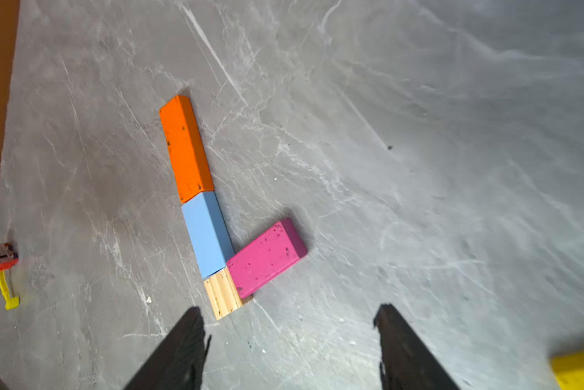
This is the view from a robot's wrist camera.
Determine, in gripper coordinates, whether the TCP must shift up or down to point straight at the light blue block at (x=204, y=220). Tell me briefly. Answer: The gripper should go down.
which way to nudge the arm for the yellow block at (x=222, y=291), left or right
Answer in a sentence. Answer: With respect to the fingers, the yellow block at (x=222, y=291) is located on the left.
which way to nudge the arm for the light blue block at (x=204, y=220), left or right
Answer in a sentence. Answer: With respect to the fingers, the light blue block at (x=204, y=220) is located on the left.
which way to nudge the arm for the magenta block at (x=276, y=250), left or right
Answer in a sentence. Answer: With respect to the fingers, the magenta block at (x=276, y=250) is located on the left.
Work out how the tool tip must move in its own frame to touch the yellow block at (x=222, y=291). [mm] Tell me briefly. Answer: Go 56 mm left, 108 mm down and 102 mm forward.
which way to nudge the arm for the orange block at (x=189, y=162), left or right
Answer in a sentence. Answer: With respect to the fingers, the orange block at (x=189, y=162) is located on the left.
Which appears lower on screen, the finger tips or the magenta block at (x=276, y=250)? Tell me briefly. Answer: In the shot, the finger tips appear lower than the magenta block at (x=276, y=250).
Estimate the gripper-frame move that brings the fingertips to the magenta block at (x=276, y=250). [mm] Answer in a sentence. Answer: Move the gripper 13 mm left, 66 mm down and 100 mm forward.
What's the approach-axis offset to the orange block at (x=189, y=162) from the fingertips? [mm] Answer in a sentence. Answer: Ignoring sideways offset, the orange block at (x=189, y=162) is ahead of the fingertips along the tool axis by 168 mm.
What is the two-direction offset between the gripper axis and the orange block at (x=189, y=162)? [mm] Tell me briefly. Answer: Move 91 mm left and 37 mm down.
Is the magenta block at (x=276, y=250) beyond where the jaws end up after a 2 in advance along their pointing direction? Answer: yes
